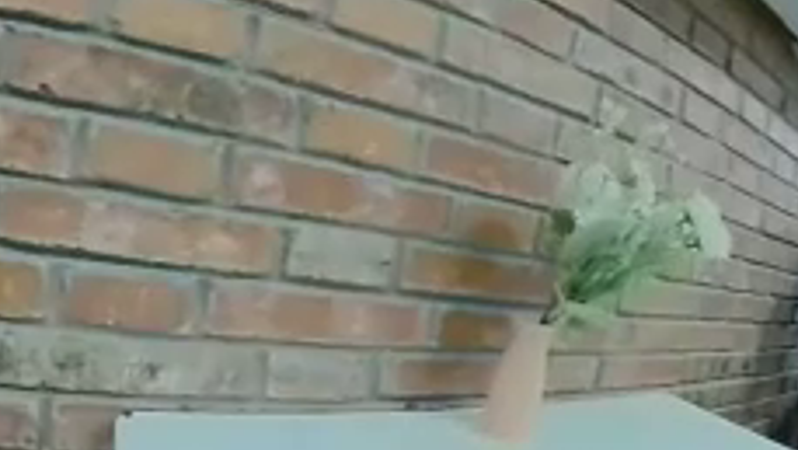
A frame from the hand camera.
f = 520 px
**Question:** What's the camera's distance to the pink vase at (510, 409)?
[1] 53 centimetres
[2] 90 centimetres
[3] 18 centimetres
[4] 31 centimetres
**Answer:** 1

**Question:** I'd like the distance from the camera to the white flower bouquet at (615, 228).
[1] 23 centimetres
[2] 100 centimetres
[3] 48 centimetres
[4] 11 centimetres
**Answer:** 3

